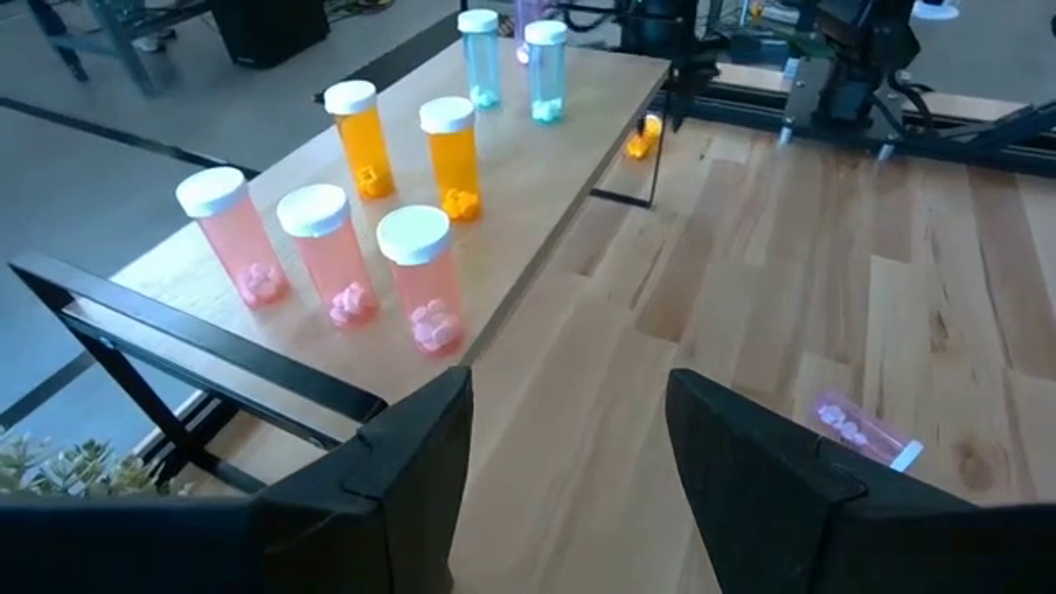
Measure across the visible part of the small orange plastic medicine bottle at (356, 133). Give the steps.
True span ≈ 6.6 cm
Endpoints: (346, 81), (370, 199)
Span in pixels = √((370 − 346)² + (199 − 81)²) = 120 px
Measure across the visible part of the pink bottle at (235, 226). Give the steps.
True span ≈ 6.5 cm
Endpoints: (200, 172), (282, 297)
Span in pixels = √((282 − 200)² + (297 − 172)²) = 149 px
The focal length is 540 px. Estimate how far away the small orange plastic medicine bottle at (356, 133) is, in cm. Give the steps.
Depth = focal length × true span / span in pixels = 540 × 6.6 / 120 = 29.7 cm
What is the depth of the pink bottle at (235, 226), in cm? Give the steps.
Depth = focal length × true span / span in pixels = 540 × 6.5 / 149 = 23.6 cm
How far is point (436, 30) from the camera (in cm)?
315.4
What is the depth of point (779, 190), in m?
0.556
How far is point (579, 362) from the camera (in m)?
0.411
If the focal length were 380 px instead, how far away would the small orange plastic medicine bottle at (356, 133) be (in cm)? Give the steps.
Depth = focal length × true span / span in pixels = 380 × 6.6 / 120 = 20.9 cm
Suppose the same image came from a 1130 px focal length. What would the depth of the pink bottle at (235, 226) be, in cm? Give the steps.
Depth = focal length × true span / span in pixels = 1130 × 6.5 / 149 = 49.3 cm
